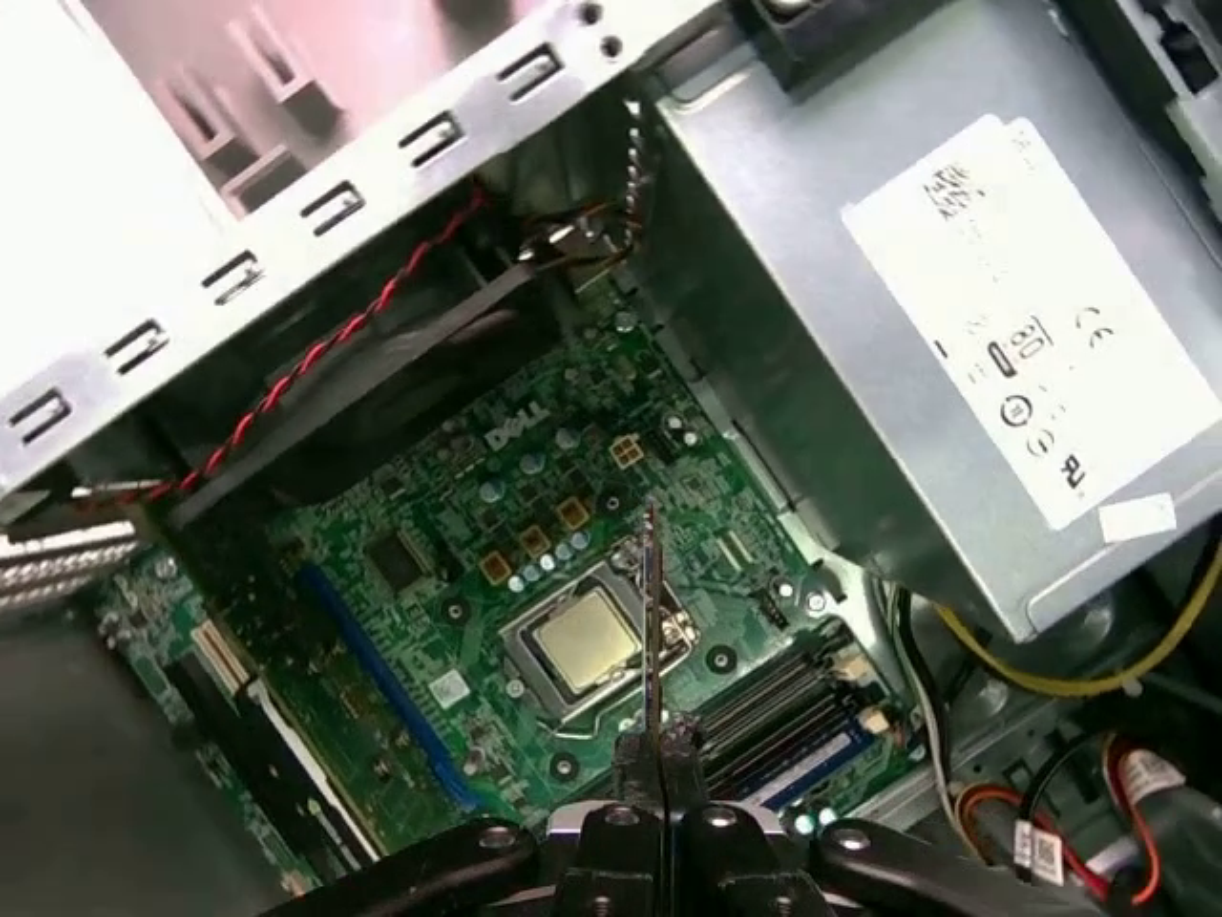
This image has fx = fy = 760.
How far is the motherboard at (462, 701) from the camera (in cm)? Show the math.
Real size: about 24.2 cm
Edge pixels: (252, 827), (777, 514)
Size in pixels = sqrt((777 - 252)^2 + (827 - 514)^2) = 611 px
Depth = focal length * real size / size in pixels = 760 * 24.2 / 611 = 30.1 cm
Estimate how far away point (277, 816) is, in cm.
29.4
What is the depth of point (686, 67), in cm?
15.0
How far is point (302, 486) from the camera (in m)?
0.210
